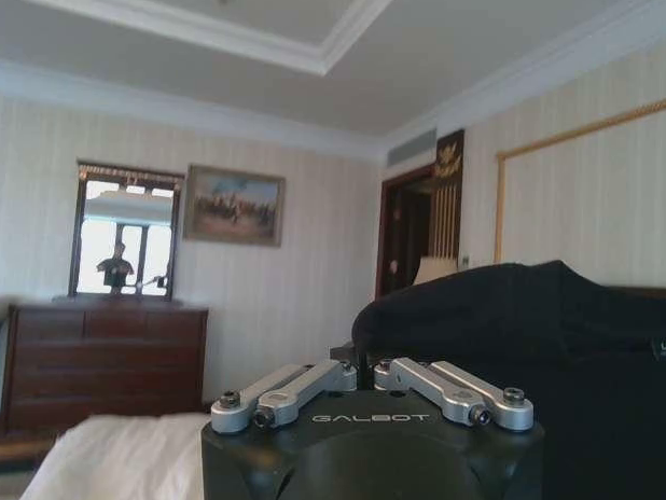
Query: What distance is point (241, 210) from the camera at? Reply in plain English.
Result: I'd say 3.54 metres.
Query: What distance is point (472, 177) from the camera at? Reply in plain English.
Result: I'd say 2.86 metres.
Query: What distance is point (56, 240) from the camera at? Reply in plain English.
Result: I'd say 3.02 metres.
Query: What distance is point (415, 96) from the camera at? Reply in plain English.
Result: I'd say 3.07 metres.
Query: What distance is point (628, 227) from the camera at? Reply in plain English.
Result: I'd say 1.87 metres.
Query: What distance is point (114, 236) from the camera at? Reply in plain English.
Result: I'd say 3.15 metres.
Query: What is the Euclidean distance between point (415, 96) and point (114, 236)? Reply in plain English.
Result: About 2.43 metres, straight-line.
